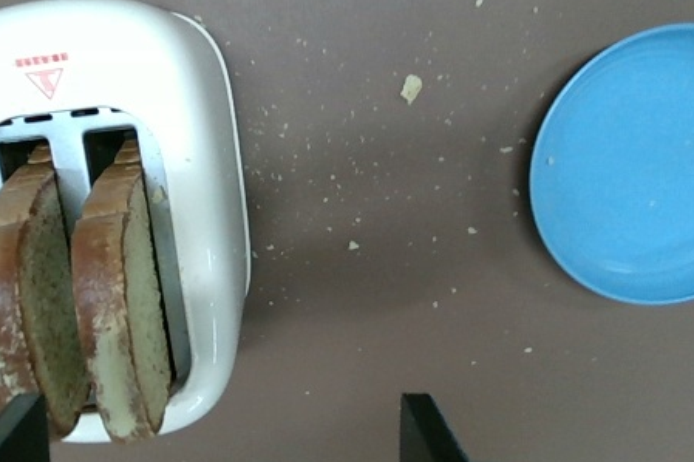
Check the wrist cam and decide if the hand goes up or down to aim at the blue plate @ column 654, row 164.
up
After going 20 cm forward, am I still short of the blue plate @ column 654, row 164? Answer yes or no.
yes
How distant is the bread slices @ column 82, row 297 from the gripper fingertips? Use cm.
7.4
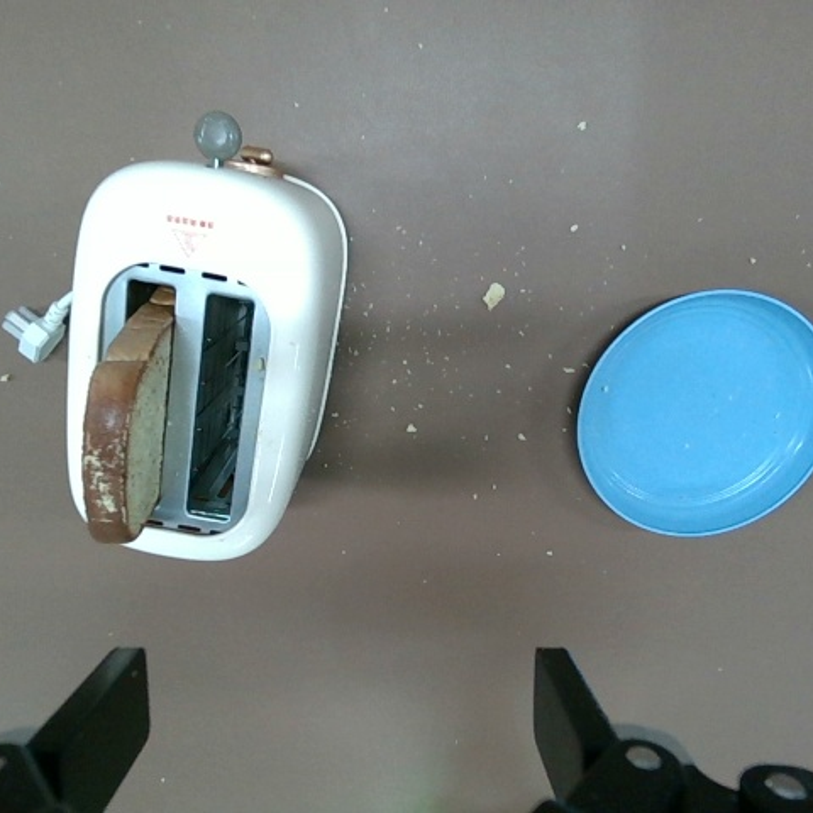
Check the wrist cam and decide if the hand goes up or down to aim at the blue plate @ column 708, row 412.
up
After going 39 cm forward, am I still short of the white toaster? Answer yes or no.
no
